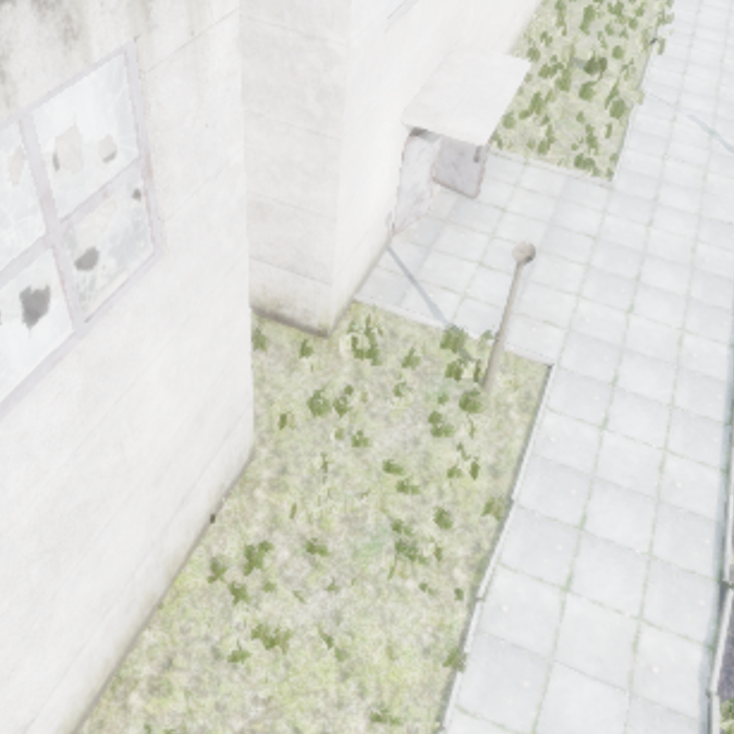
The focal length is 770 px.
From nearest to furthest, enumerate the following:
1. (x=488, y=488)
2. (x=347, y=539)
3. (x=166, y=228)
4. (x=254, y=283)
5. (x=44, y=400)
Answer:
1. (x=44, y=400)
2. (x=166, y=228)
3. (x=347, y=539)
4. (x=488, y=488)
5. (x=254, y=283)

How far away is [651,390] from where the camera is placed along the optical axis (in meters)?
13.0

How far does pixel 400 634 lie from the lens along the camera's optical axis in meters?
9.92

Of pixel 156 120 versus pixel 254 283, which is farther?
pixel 254 283

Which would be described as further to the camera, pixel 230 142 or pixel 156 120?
pixel 230 142

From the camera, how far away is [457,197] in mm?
16275

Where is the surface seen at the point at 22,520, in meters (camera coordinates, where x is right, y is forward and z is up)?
(-2.72, 6.31, -1.19)

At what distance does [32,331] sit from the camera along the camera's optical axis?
440 inches

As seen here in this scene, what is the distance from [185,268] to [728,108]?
60.0 ft

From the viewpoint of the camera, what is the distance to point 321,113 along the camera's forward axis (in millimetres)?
10046

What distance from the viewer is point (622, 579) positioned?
34.9 feet

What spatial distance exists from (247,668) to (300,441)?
133 inches

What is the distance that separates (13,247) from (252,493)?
4.57 metres

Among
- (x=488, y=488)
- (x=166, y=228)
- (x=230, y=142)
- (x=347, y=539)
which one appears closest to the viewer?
(x=166, y=228)

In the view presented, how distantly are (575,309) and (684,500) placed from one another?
13.7 ft

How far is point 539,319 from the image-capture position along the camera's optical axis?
14.0m

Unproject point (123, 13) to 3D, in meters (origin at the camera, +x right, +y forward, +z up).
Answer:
(-1.66, 5.15, 2.43)

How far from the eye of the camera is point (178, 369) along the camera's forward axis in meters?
8.00

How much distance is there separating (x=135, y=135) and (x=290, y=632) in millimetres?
6465

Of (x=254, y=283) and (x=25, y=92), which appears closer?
(x=25, y=92)

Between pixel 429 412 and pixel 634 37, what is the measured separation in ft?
54.7

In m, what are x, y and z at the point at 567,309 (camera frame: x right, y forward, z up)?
(3.80, 14.19, 1.13)

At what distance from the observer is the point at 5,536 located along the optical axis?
6.18 meters
